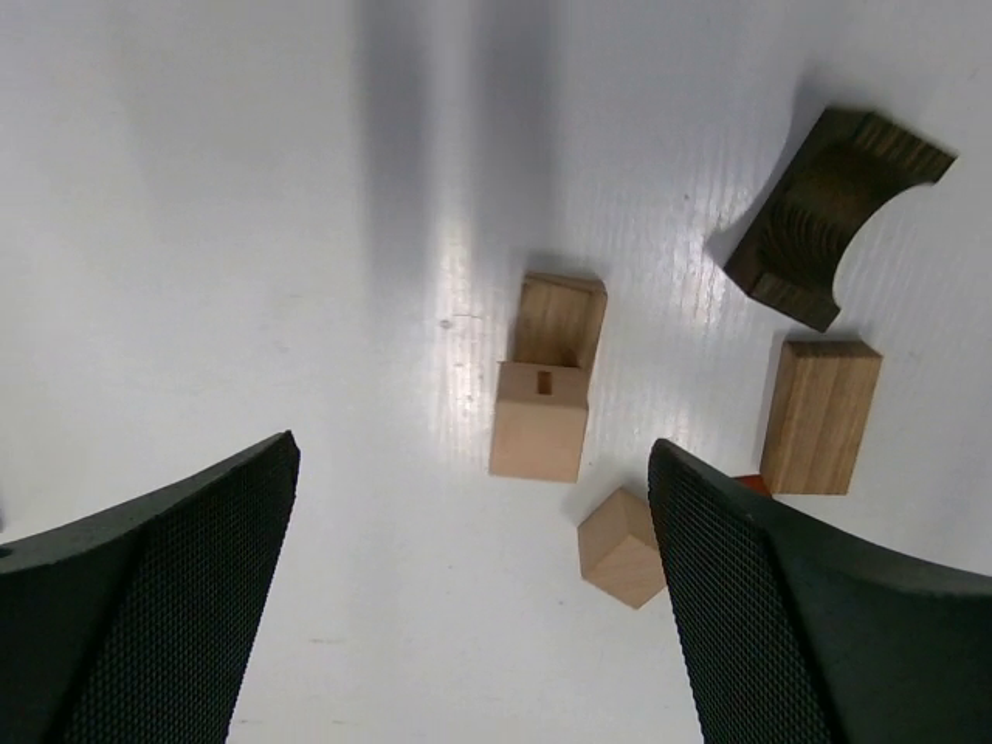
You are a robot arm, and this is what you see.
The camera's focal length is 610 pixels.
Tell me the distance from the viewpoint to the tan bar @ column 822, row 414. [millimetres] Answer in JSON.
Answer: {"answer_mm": 219}
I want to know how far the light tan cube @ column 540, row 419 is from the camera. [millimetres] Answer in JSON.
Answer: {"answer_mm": 194}
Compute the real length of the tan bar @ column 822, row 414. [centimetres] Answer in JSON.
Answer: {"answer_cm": 6.1}
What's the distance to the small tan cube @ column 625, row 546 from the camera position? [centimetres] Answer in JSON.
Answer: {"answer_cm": 23.3}
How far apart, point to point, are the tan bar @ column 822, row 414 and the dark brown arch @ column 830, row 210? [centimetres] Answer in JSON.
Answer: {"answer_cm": 7.4}
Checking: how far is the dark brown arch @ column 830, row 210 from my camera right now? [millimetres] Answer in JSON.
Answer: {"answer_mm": 191}
